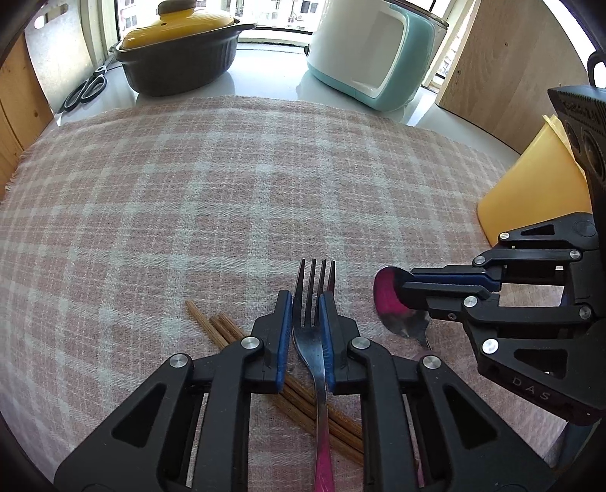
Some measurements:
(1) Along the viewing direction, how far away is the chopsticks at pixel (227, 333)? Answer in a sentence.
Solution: Seen from the camera, the chopsticks at pixel (227, 333) lie at a depth of 0.113 m.
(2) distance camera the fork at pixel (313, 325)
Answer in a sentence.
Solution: The scene depth at the fork at pixel (313, 325) is 0.121 m.
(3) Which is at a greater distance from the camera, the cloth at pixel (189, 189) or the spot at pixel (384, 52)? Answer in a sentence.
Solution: Comparing how far the cloth at pixel (189, 189) and the spot at pixel (384, 52) are from the camera, the farther is the spot at pixel (384, 52).
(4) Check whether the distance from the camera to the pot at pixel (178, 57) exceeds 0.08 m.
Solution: Yes.
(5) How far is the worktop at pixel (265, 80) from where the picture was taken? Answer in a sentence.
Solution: The worktop at pixel (265, 80) lies at roughly 0.246 m from the camera.
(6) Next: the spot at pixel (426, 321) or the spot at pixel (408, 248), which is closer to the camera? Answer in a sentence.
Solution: Of the spot at pixel (408, 248) and the spot at pixel (426, 321), the one nearer the lens is the spot at pixel (426, 321).
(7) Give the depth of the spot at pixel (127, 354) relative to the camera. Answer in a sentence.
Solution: From the lens, the spot at pixel (127, 354) is about 0.095 m away.
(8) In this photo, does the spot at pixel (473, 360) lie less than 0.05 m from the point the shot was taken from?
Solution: No.
